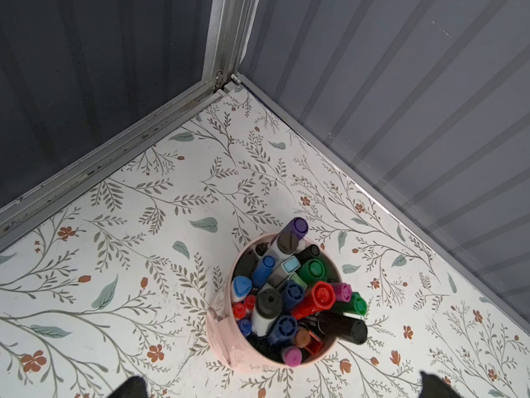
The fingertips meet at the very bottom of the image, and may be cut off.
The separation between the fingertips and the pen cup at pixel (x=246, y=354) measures 4 in.
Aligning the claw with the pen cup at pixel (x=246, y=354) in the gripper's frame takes 1 in to the left and 3 in down.
